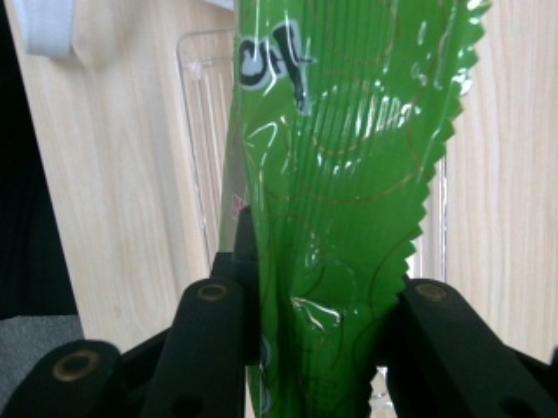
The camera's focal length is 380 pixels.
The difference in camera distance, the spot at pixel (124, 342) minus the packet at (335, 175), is 25 cm.
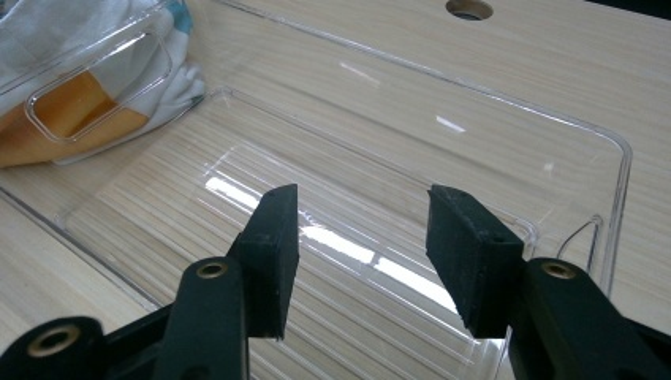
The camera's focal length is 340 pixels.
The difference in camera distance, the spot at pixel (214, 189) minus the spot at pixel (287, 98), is -5 cm.
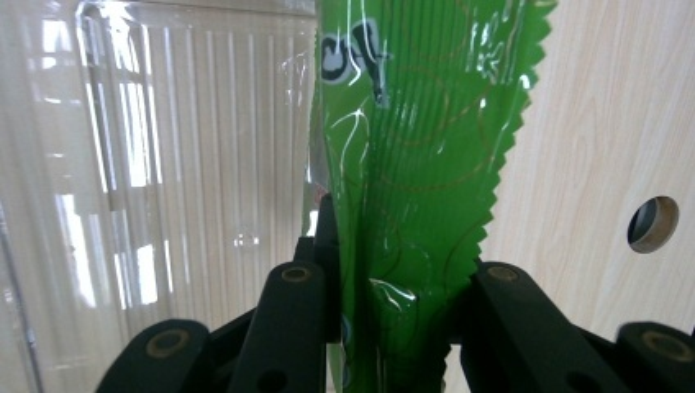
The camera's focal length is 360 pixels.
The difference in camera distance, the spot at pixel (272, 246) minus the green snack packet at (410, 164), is 16 cm.
